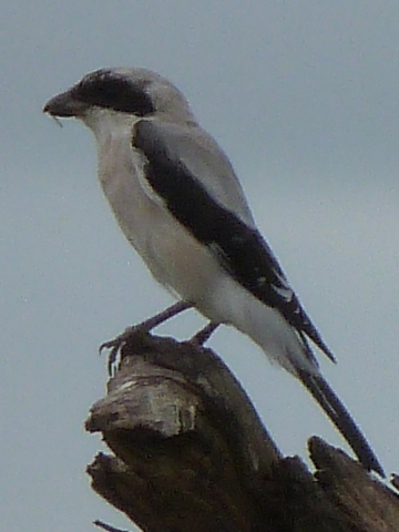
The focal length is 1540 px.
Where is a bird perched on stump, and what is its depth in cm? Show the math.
Pixel: (196, 224)
Edges: (90, 74), (379, 473)
Size in pixels = √((379 - 90)² + (473 - 74)²) = 493 px
True size ≈ 19.2 cm
Distance = focal length × true size / size in pixels = 1540 × 19.2 / 493 = 60.0 cm
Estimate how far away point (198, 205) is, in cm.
59.8
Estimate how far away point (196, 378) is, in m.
0.553
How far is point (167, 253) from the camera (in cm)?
59.5
